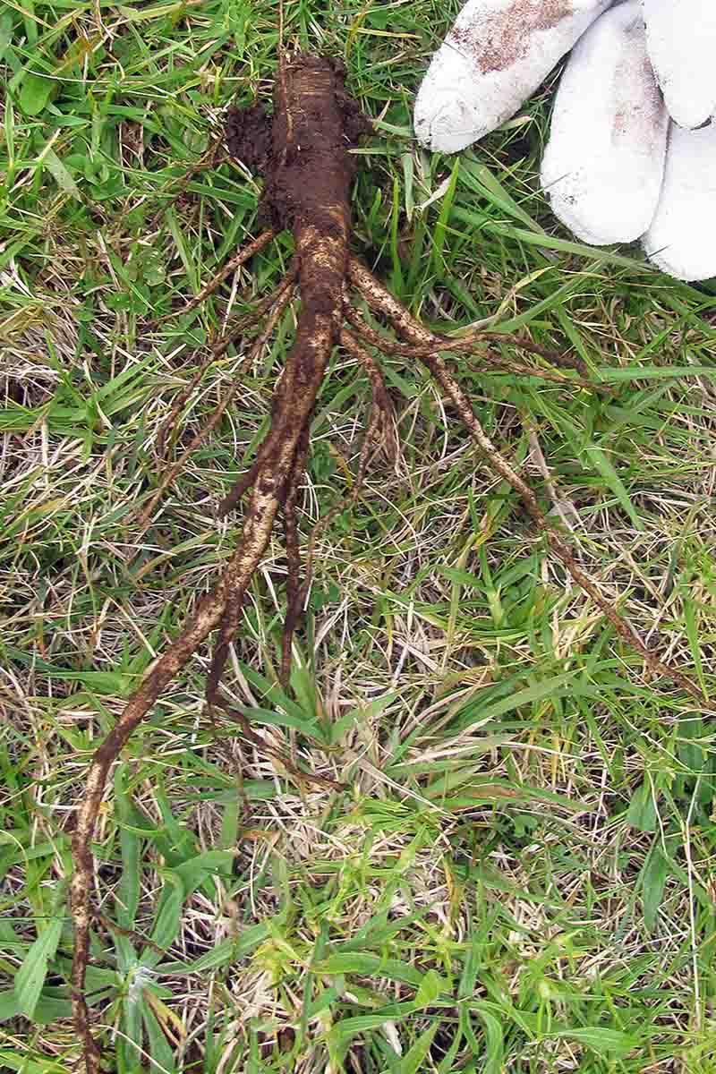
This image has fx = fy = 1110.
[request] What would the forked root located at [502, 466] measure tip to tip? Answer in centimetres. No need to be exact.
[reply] 14 centimeters.
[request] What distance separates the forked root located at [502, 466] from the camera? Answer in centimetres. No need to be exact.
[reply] 28 centimeters from the camera.
